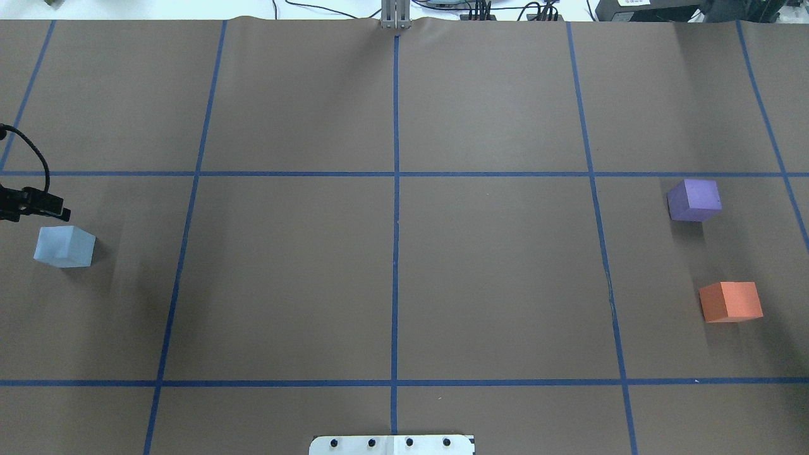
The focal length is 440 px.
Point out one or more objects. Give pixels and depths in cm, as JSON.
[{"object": "blue tape line", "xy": [2, 382], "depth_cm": 74.3}, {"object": "black background equipment", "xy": [713, 11], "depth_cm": 114.3}, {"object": "orange foam block", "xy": [722, 302], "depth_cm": 75.5}, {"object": "white metal base plate", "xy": [395, 445], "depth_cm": 71.0}, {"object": "blue tape line", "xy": [790, 194], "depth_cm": 89.4}, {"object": "purple foam block", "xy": [691, 200], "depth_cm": 82.2}]
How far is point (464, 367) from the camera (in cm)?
76.6
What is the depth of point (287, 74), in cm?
98.4
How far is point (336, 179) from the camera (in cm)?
89.7
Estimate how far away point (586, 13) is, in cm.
119.2
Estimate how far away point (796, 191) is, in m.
0.897
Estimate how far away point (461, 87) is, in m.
0.979
